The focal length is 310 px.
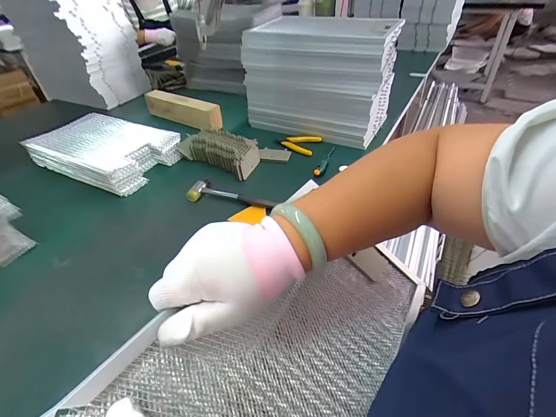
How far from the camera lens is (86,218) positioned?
0.591 meters

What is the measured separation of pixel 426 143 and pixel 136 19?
5.339 ft

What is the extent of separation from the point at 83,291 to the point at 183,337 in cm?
37.0

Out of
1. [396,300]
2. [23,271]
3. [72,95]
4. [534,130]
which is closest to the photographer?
[534,130]

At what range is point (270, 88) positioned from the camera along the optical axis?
2.454ft

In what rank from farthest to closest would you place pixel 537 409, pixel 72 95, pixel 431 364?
1. pixel 72 95
2. pixel 431 364
3. pixel 537 409

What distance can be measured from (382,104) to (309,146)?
0.670 feet

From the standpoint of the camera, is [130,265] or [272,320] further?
[130,265]

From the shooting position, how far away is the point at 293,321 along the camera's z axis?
300 millimetres

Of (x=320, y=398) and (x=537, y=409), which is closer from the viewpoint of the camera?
(x=537, y=409)

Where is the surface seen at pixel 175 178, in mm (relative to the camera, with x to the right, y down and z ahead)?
(-240, -71, 717)

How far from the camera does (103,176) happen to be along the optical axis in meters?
0.633

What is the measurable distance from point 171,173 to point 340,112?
0.418m

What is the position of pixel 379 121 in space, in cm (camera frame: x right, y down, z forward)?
(25.6, -22.0, 77.3)

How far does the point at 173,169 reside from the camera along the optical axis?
0.733m

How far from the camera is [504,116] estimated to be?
223.1 cm

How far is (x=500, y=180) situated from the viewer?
22.0 cm

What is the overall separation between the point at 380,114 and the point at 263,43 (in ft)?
1.093

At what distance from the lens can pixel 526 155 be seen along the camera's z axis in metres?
0.214

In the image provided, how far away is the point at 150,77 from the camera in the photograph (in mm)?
1095

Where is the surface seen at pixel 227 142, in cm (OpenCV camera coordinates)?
(-11.8, -15.5, 71.3)

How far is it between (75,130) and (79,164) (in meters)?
0.190

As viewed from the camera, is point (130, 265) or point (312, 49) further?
point (312, 49)
